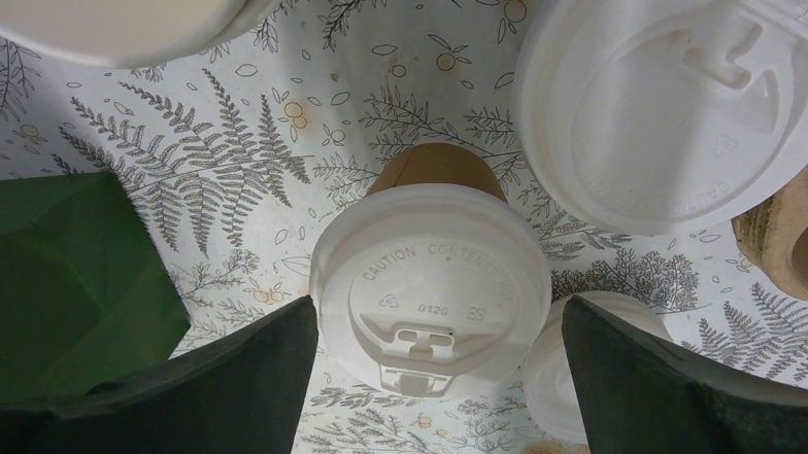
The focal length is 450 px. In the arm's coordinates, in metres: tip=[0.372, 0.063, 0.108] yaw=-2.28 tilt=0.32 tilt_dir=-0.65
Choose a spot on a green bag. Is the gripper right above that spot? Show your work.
Green bag: at (95, 316)
Going straight down, the gripper lands at: (439, 300)
Offset right in the image ≈ -0.170 m
Offset up in the image ≈ -0.044 m
Image right, in the arm's axes = (cos(yaw), sin(yaw)) = (cos(-2.28), sin(-2.28)) = (-0.651, -0.759)
Image up, in the arm's axes = (-sin(yaw), cos(yaw)) = (0.759, -0.651)
Move = offset right * image right + offset up * image up = -0.170 * (-0.651, -0.759) + (-0.044) * (0.759, -0.651) = (0.077, 0.158) m
New position = tip + move = (0.372, 0.063) + (0.077, 0.158) = (0.449, 0.221) m
Distance to move = sqrt(0.077^2 + 0.158^2) = 0.176 m
Lined up (within 0.02 m)? 0.176 >= 0.02, so no
